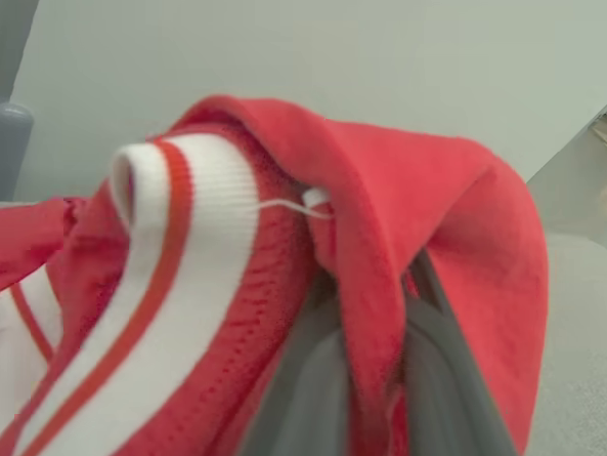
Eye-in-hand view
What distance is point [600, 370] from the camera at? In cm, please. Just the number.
49.7
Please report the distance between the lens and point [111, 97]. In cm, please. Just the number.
56.8
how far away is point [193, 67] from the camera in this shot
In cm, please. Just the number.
56.9
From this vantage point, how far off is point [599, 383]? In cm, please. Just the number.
47.8
